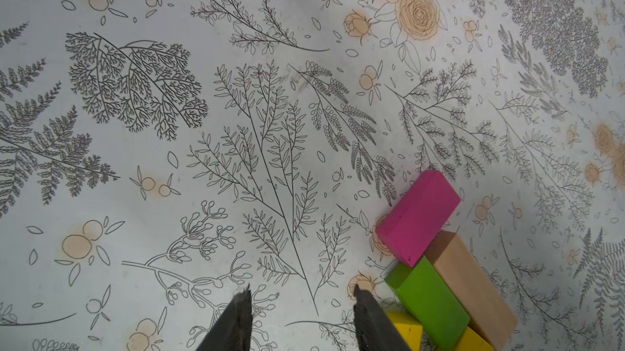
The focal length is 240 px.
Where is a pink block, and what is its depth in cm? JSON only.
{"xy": [408, 229], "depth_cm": 16.4}
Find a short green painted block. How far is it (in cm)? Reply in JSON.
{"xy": [427, 298], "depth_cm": 16.7}
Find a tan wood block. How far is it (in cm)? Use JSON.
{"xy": [456, 265], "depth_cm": 17.4}
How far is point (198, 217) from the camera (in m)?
0.141
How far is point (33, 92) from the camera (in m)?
0.122
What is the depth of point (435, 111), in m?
0.190
